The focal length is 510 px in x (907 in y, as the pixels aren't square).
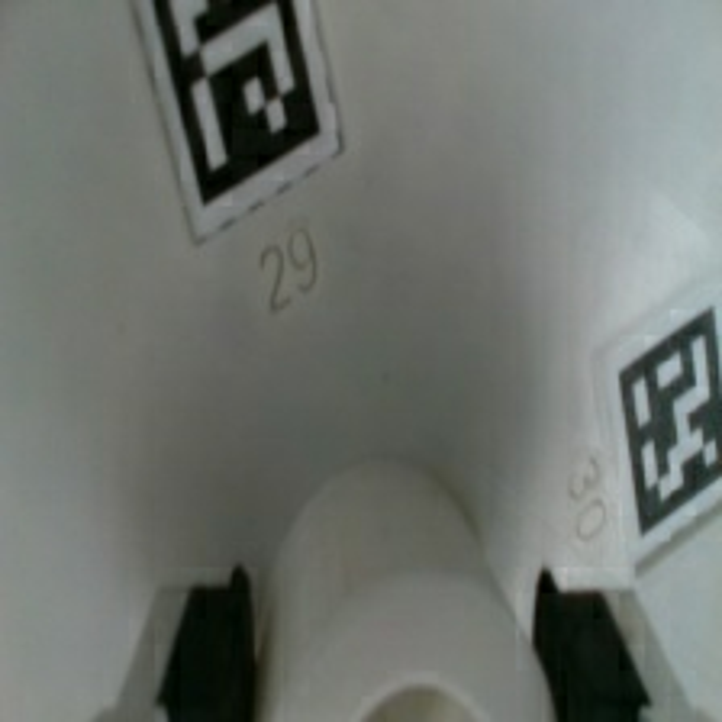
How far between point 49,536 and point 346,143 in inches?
2.58

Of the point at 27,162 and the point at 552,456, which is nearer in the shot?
the point at 27,162

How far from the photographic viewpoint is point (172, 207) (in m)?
0.088

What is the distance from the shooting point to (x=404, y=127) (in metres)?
0.093

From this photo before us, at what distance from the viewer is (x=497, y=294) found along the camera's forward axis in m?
0.099

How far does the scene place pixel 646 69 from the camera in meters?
0.100

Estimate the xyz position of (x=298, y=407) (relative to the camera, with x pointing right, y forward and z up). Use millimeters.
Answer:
(-13, 95, -6)

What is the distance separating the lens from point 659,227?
0.340 ft

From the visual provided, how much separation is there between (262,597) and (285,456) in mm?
16

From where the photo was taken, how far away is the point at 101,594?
0.302ft

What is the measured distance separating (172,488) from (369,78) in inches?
2.16

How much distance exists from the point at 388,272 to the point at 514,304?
2.6 centimetres

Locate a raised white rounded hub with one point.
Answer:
[394, 581]

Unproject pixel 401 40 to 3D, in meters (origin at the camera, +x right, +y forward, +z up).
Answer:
(0.006, 0.092, 0.032)

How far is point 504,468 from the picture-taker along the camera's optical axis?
103 mm

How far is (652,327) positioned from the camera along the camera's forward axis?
106mm
